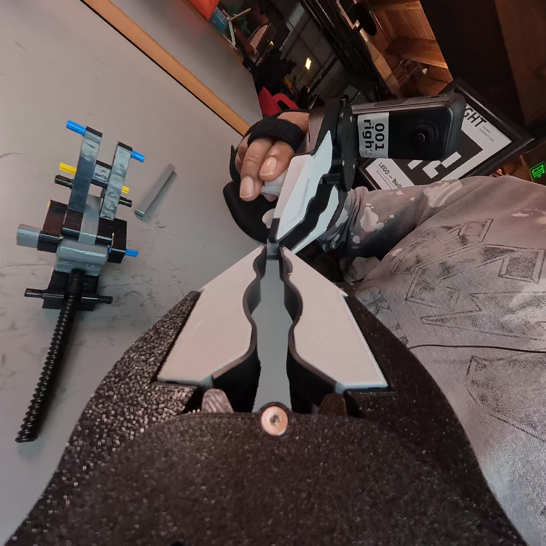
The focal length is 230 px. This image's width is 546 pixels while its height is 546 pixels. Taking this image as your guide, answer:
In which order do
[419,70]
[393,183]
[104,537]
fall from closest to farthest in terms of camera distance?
1. [104,537]
2. [393,183]
3. [419,70]

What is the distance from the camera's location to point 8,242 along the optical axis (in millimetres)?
144

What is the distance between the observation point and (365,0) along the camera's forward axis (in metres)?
4.45

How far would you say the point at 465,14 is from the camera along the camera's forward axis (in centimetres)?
282.8

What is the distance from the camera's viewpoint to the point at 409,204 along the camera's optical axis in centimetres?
36.7

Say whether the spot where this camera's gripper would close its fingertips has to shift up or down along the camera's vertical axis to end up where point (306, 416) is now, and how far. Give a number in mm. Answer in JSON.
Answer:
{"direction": "down", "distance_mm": 47}

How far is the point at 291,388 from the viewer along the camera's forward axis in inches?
8.80

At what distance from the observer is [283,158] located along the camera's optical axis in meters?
0.18

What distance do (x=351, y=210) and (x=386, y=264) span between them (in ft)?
0.42

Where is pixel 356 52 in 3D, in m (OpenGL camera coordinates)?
(1.623, 4.304, -4.471)

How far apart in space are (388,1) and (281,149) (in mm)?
6593

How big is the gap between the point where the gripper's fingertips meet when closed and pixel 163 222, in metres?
0.15

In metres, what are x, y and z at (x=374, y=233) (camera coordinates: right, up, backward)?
(0.176, 0.068, -0.394)

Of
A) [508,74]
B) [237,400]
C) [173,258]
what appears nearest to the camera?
[237,400]

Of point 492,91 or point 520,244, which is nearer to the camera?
point 520,244

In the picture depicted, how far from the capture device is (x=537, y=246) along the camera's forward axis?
22.8 cm

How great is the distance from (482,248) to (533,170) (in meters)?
5.67

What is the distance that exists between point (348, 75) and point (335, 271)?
19.973 ft

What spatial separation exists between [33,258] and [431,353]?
1.067 ft

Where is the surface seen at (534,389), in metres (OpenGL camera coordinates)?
(0.197, -0.088, -0.173)

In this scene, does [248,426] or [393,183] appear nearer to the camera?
[248,426]

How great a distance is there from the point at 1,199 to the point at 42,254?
0.160ft

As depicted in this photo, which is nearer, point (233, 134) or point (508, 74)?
point (233, 134)

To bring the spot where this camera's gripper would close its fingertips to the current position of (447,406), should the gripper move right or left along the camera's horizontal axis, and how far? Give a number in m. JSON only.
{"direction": "right", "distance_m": 0.045}

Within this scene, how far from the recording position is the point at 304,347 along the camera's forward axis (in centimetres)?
7.3

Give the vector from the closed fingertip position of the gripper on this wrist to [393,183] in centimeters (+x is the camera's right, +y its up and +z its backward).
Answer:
(35.6, 24.9, -52.3)

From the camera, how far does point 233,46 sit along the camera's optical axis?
90.42 inches
